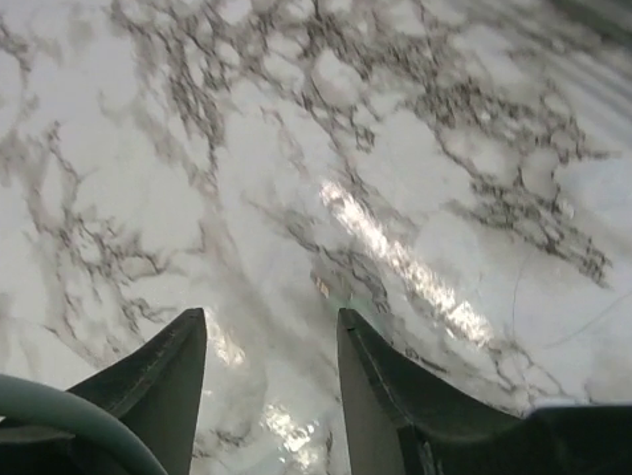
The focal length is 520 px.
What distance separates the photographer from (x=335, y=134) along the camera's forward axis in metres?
0.278

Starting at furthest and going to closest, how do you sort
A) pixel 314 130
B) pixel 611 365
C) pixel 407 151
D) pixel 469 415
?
pixel 314 130 → pixel 407 151 → pixel 611 365 → pixel 469 415

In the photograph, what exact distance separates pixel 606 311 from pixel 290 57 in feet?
0.678

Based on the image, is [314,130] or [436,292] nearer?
[436,292]

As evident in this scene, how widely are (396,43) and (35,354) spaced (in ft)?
0.906

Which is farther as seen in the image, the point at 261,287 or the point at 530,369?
the point at 261,287

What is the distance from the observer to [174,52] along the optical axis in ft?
1.093

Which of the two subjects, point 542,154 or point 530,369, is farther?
point 542,154

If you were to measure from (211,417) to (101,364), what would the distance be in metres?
0.078

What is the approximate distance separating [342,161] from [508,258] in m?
0.095

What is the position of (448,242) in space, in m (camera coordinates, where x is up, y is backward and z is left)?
(-0.002, -0.243, -0.061)

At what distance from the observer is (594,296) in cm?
21.7

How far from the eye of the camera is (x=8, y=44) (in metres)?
0.395

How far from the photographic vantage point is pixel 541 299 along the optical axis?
224mm

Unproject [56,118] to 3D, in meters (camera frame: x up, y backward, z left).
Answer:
(0.082, -0.354, 0.180)

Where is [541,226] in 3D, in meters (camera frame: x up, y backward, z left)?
(0.005, -0.232, -0.098)

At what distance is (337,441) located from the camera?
0.767ft

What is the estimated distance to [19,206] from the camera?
1.126 ft

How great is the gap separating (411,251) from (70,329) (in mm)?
204

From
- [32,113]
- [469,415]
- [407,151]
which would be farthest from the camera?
[32,113]

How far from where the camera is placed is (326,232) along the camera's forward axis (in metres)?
0.264

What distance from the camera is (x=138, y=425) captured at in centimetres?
8.0

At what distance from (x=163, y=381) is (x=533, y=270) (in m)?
0.180
